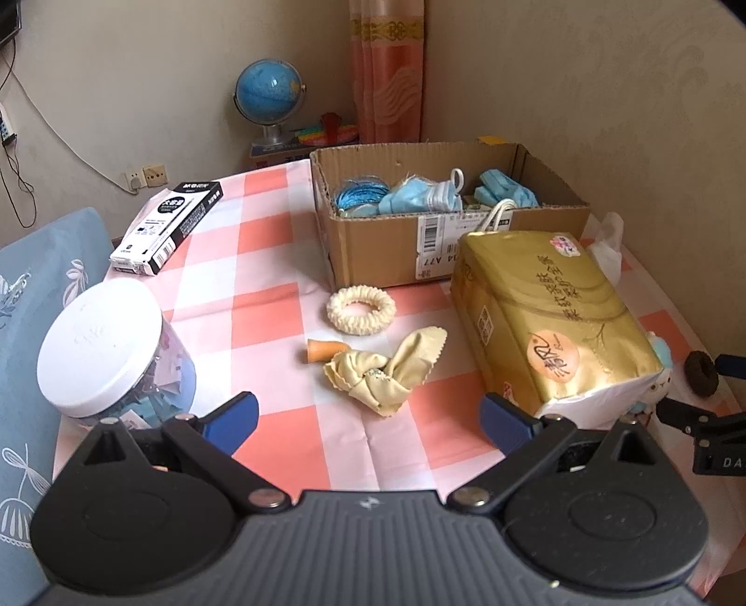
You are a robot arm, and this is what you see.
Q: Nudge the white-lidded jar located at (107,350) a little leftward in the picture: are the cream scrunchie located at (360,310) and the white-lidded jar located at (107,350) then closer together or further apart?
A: further apart
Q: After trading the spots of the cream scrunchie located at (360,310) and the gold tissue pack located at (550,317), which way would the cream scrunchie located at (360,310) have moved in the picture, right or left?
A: right
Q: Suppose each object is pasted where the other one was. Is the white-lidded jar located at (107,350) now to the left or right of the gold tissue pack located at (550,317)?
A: right
